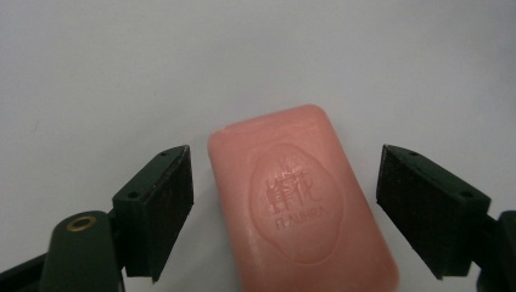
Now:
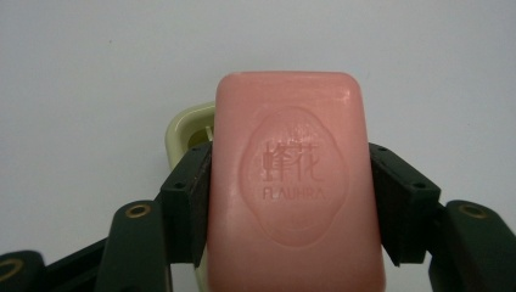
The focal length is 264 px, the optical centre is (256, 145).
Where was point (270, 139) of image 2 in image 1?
moved
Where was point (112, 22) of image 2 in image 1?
out of view
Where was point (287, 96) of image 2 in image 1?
moved
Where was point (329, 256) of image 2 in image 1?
moved
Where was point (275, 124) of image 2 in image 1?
moved
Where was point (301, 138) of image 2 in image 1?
moved
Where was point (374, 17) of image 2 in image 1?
[70, 29]
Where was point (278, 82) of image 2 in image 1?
moved
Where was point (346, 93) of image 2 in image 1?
moved
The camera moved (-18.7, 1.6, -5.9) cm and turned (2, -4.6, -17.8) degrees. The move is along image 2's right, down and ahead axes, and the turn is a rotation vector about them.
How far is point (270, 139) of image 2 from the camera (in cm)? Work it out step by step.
Match in image 1: it moved, so can't triangulate
Estimated depth ≈ 7.2 cm
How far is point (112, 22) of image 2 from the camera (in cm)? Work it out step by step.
Match in image 1: out of view, so can't triangulate
Estimated depth ≈ 22.7 cm
